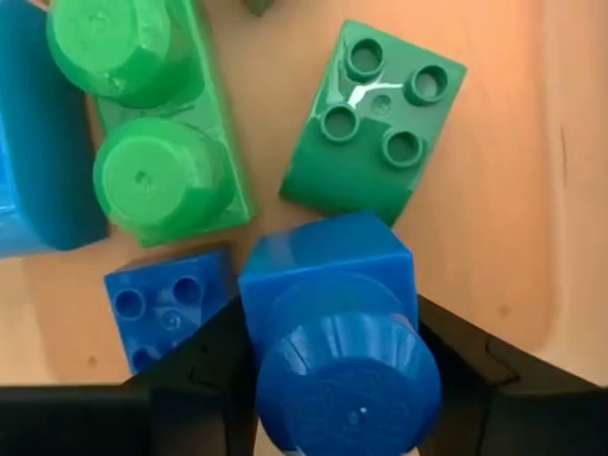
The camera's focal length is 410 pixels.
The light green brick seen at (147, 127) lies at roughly 83 millimeters from the camera.
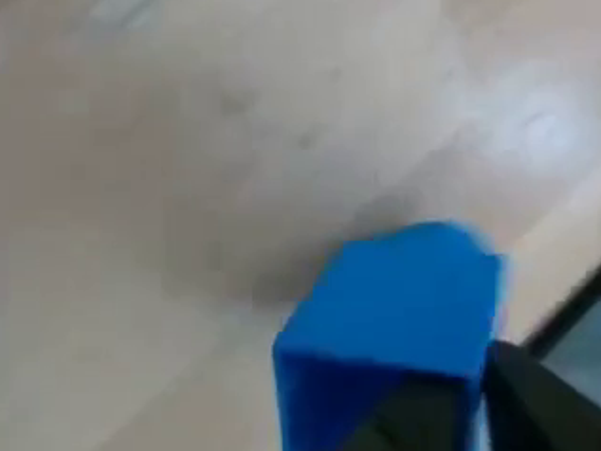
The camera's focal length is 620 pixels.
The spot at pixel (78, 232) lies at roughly 105 millimeters from the camera.
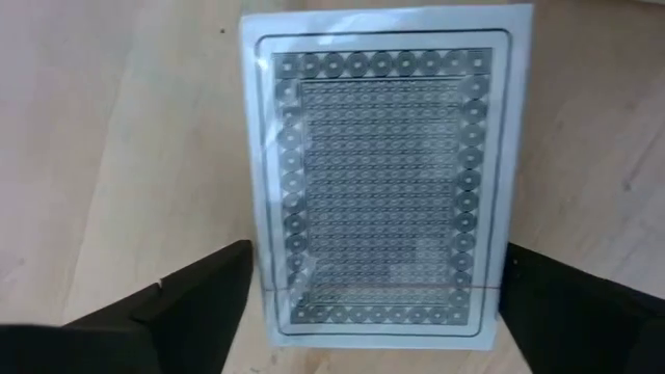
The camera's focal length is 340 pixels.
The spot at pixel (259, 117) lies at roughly 79 millimeters from the camera.
